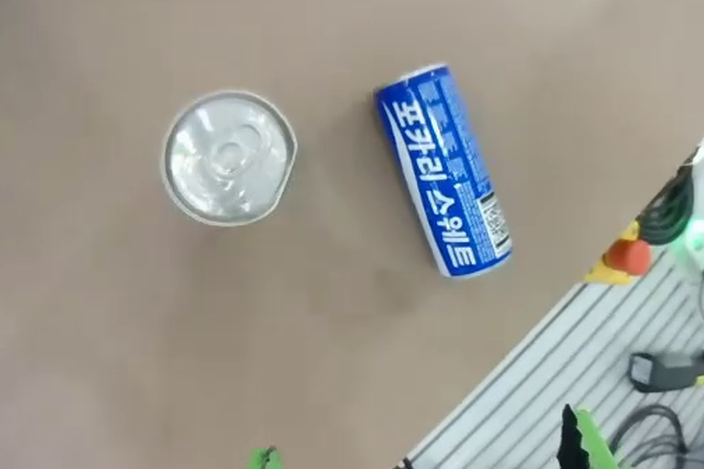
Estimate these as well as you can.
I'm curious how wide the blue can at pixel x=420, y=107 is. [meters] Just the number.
0.049
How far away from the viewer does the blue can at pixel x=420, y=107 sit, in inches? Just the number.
11.3
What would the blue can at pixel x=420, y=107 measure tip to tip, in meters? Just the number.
0.132
